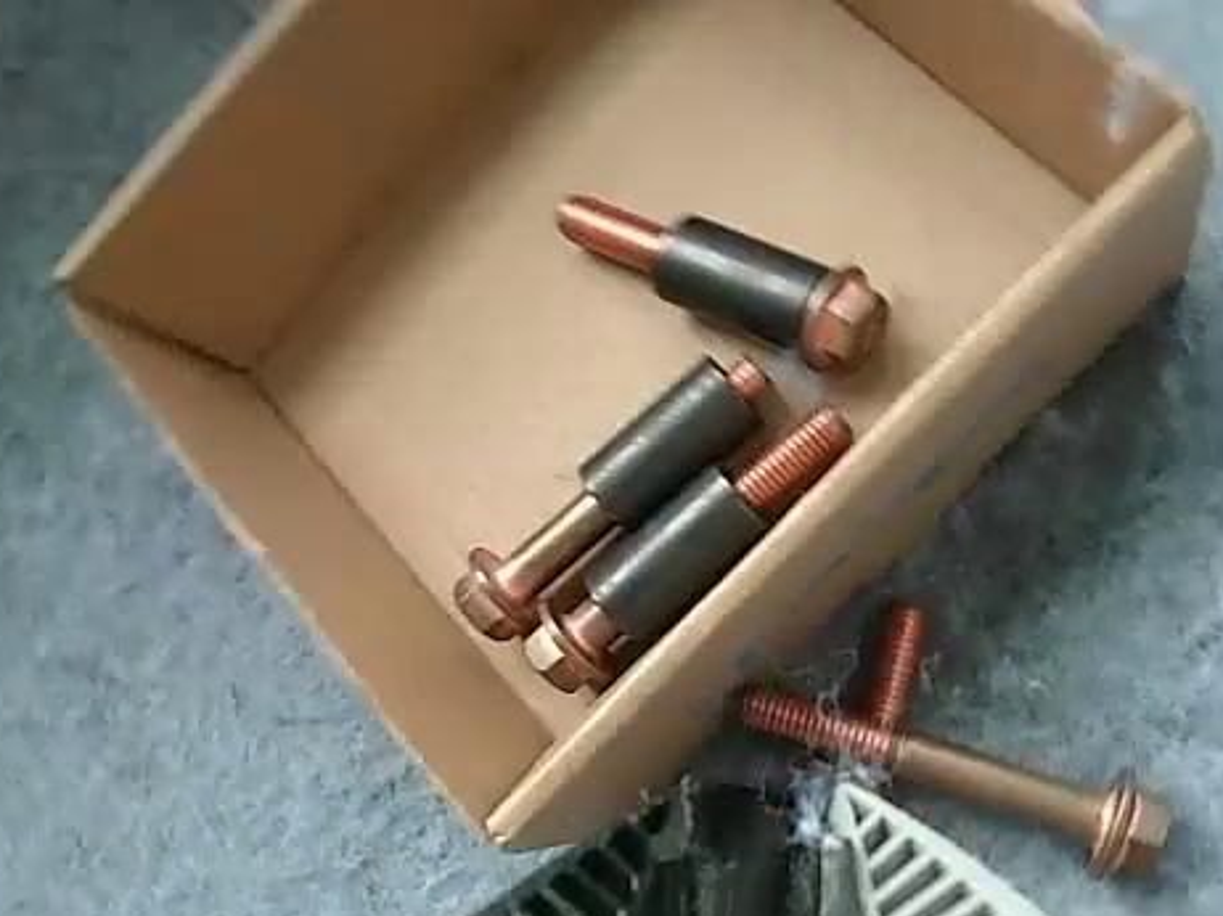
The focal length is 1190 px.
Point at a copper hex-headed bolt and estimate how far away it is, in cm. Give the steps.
Pixel: (803, 305)
Opposite edges: (701, 313), (738, 233)
Size in pixels = √((738 − 701)² + (313 − 233)²) = 88 px
True size ≈ 1.6 cm
Depth = focal length × true size ÷ size in pixels = 1190 × 1.6 ÷ 88 = 21.6 cm
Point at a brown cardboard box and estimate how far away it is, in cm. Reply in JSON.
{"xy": [332, 284], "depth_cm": 27.3}
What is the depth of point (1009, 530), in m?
0.221
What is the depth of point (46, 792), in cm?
28.4
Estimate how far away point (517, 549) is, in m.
0.235
